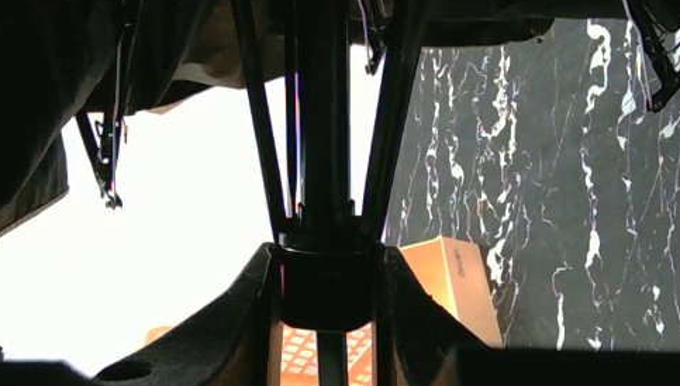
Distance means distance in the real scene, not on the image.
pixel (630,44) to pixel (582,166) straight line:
10.0cm
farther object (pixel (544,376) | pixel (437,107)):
Pixel (437,107)
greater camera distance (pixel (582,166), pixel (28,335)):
Pixel (28,335)
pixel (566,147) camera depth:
50.1cm
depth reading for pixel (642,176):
41.5cm
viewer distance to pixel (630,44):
45.5cm
